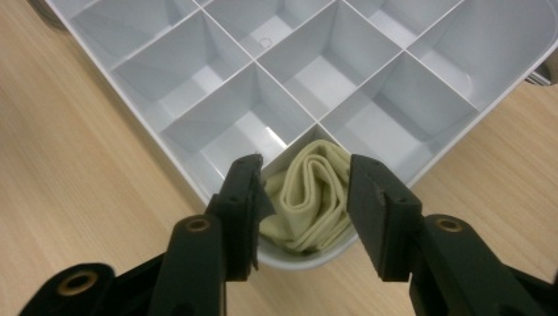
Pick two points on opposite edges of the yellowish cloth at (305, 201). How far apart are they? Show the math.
True size ~ 6.0 cm
Edge pixels: (305, 146), (305, 252)
Apparent size = 252 - 146 = 106 px
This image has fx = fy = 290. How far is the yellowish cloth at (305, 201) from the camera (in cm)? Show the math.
Depth = focal length * true size / apparent size = 290 * 6.0 / 106 = 16.4 cm
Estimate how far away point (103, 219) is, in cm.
22.6
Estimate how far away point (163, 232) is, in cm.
22.0
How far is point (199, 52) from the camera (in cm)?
23.8
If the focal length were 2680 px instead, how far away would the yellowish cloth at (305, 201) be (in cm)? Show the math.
Depth = focal length * true size / apparent size = 2680 * 6.0 / 106 = 151.7 cm
